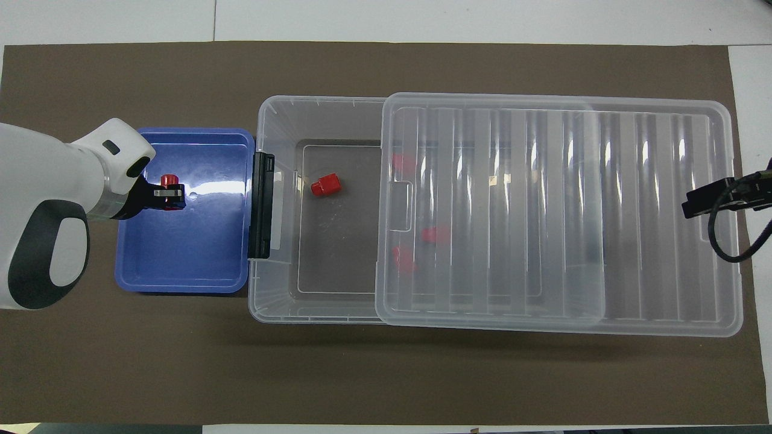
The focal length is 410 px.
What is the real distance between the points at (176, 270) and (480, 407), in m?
0.67
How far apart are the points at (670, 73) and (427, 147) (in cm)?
55.8
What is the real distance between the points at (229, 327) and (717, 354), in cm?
97.7
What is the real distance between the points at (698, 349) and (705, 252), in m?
0.28
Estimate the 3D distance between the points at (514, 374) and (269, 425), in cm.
49.5
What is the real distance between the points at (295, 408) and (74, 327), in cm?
47.7
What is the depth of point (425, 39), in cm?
90.6
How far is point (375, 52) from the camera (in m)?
0.89
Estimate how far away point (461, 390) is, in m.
0.82
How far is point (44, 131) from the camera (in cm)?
88.2
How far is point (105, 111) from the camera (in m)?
0.88
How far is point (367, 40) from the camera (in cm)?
90.1
